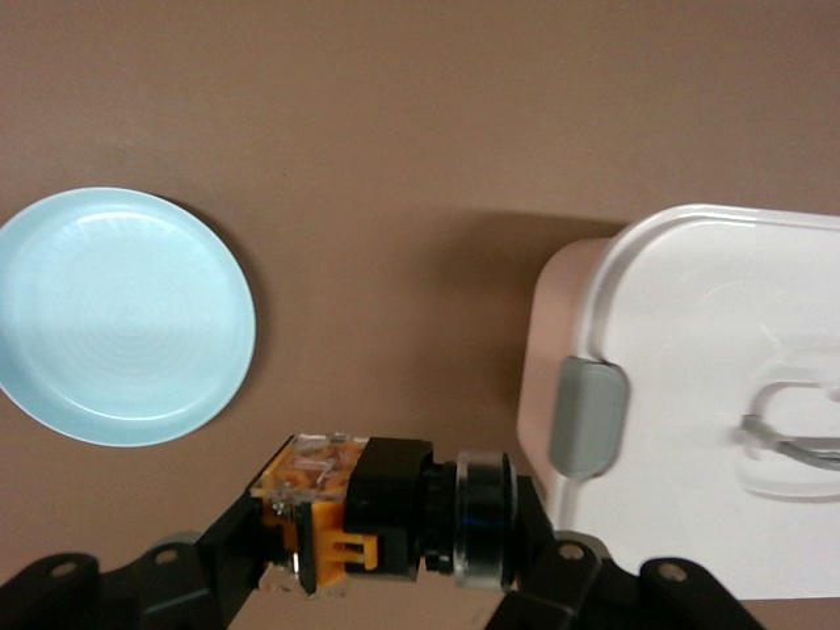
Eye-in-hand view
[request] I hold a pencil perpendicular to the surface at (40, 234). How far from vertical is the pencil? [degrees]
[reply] 23 degrees.
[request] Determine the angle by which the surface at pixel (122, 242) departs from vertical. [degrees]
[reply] 86 degrees.
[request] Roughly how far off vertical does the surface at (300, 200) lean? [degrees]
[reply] 90 degrees.
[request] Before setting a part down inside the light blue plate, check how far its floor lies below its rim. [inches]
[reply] 0.5 inches.
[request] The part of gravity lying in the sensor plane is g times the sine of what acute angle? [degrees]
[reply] 13 degrees.
